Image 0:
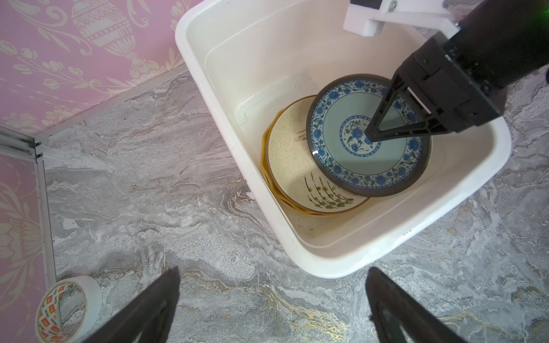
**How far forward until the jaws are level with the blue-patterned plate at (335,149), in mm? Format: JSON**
{"answer_mm": 171}

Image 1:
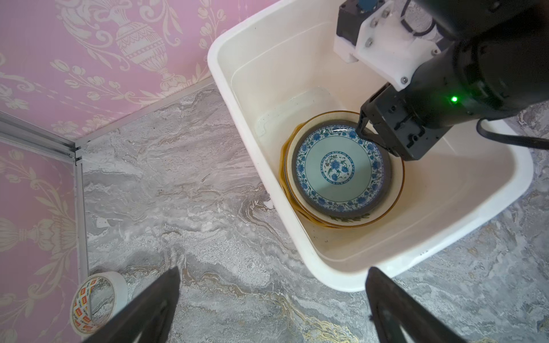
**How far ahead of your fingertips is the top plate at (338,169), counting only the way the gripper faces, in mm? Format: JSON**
{"answer_mm": 222}

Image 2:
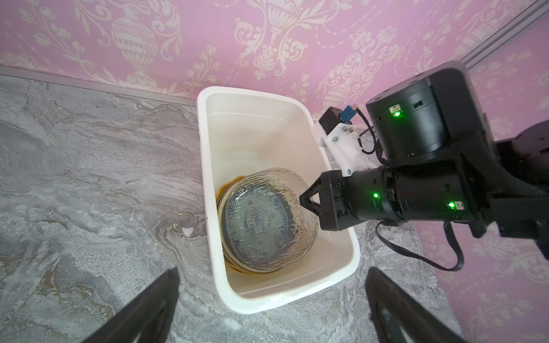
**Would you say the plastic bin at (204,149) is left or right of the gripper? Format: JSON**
{"answer": "left"}

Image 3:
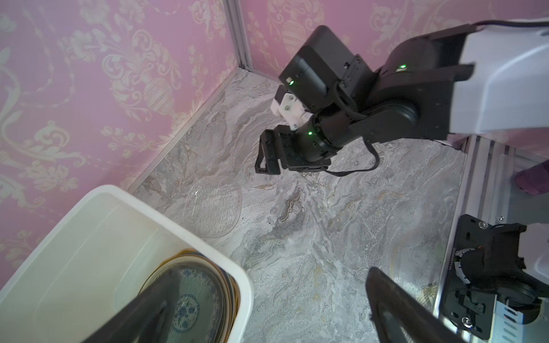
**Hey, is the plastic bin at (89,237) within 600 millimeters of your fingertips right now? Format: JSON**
{"answer": true}

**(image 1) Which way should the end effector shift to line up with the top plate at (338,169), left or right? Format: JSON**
{"answer": "right"}

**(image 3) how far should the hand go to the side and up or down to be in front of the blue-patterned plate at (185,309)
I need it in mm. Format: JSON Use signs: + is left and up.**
{"left_mm": 156, "up_mm": -283}

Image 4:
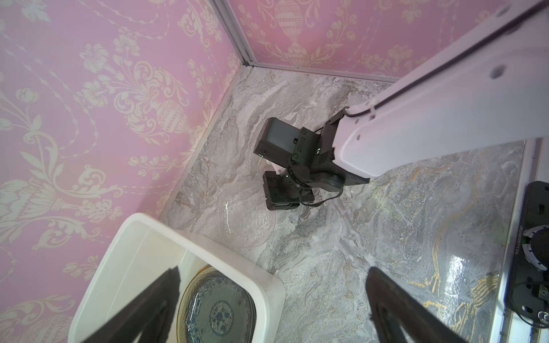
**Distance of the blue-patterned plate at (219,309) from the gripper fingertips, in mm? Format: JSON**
{"answer_mm": 368}

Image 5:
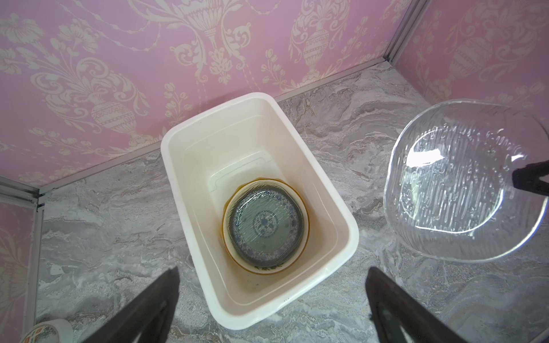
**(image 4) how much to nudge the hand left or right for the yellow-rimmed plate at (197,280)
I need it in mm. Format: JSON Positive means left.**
{"left_mm": 152}

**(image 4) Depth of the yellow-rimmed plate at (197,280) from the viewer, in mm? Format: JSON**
{"answer_mm": 399}

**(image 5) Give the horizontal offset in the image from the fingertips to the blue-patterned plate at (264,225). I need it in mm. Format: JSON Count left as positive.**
{"left_mm": 13}

